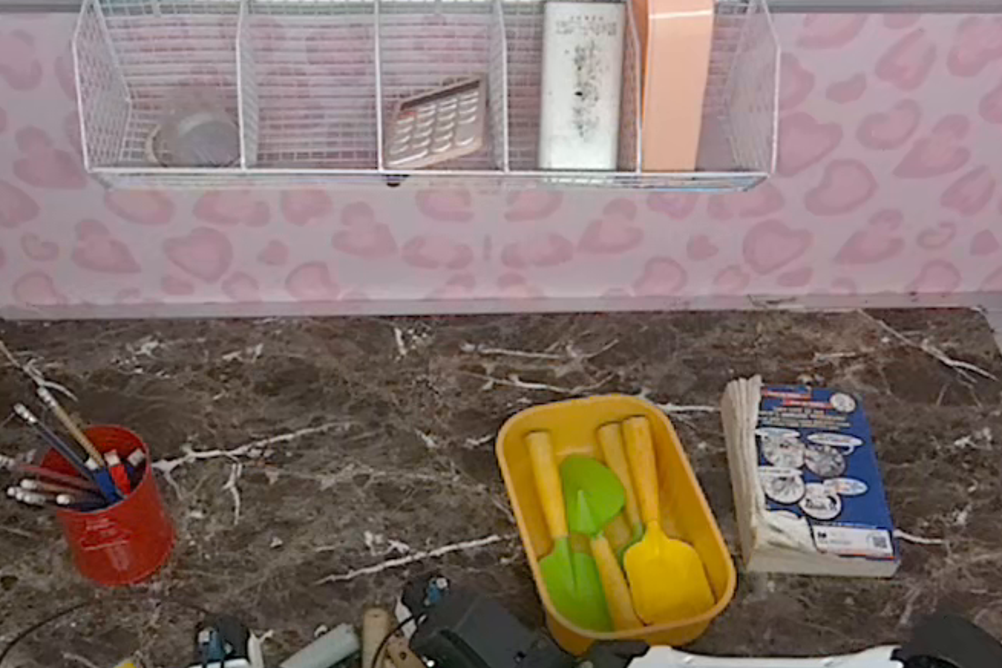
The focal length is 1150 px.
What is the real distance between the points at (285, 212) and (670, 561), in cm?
51.9
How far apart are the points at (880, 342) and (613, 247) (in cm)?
29.6
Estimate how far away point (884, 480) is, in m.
1.087
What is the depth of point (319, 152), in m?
1.130
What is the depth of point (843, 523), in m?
1.029
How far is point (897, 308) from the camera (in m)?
1.230
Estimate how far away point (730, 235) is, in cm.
121.2
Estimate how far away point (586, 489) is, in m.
1.051
